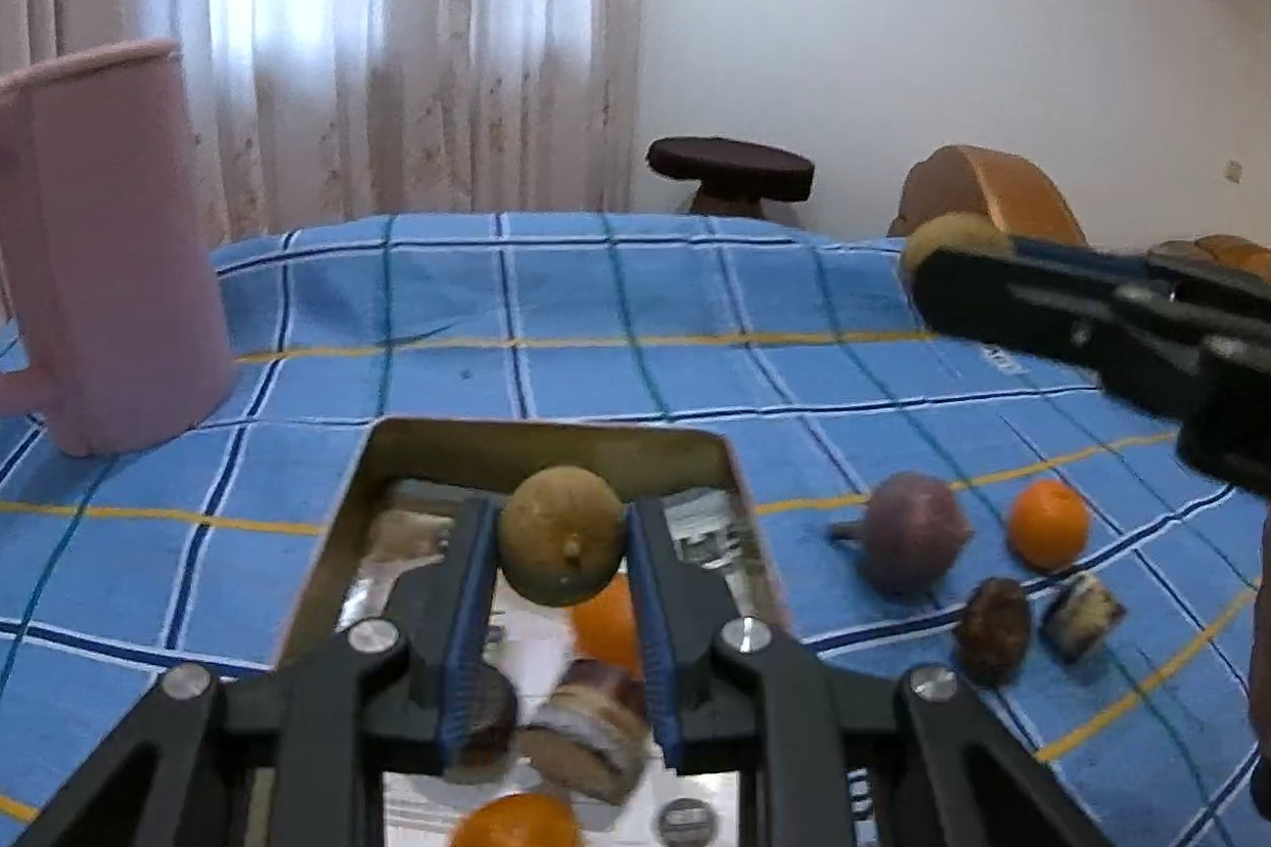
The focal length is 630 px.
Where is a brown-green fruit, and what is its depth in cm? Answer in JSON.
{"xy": [562, 532], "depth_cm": 11.0}
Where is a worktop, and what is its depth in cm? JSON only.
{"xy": [579, 315], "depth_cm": 41.4}
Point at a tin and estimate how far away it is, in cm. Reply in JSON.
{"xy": [332, 561], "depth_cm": 19.9}
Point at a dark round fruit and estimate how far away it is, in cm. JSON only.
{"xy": [489, 714], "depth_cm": 15.9}
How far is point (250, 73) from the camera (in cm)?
94.2
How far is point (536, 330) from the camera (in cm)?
40.5
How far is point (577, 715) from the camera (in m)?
0.15
